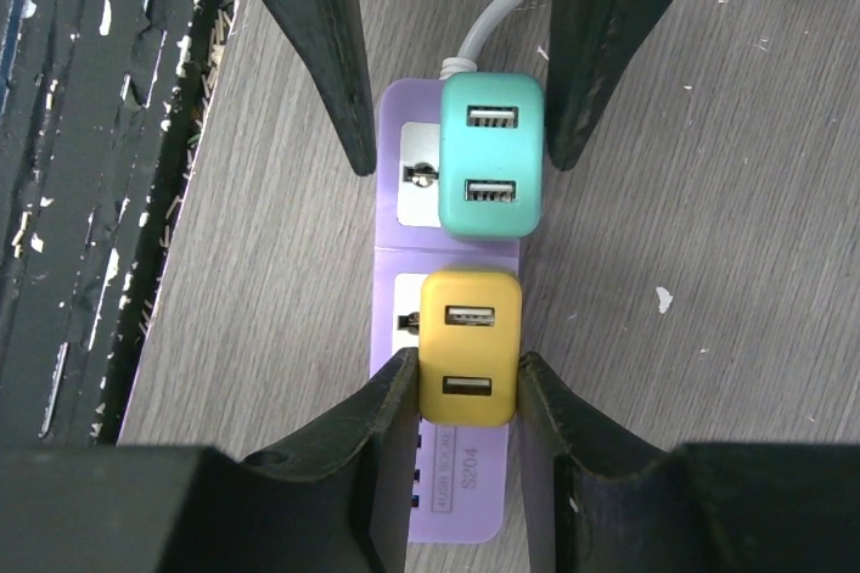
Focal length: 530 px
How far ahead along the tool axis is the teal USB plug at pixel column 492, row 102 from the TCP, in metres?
0.033 m
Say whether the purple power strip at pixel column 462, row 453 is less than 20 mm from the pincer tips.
no
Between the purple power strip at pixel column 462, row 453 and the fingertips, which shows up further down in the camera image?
the purple power strip at pixel column 462, row 453
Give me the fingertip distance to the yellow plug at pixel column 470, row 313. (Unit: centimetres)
2.3 cm
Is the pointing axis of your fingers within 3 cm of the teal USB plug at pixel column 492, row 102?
no
